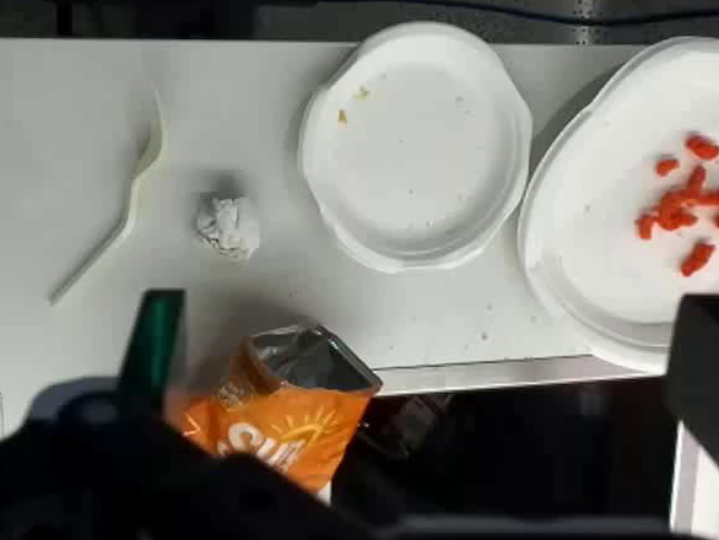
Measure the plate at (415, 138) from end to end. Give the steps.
Actual size ≈ 14.6 cm
Edge pixels: (360, 46), (475, 254)
Size in the image = √((475 - 360)² + (254 - 46)²) = 238 px
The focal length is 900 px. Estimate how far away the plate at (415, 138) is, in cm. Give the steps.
Depth = focal length × actual size / size in the image = 900 × 14.6 / 238 = 55.2 cm
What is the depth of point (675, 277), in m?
0.60
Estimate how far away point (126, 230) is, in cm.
51.9
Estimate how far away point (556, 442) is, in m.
0.61
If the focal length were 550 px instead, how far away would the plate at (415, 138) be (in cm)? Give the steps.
Depth = focal length × actual size / size in the image = 550 × 14.6 / 238 = 33.7 cm
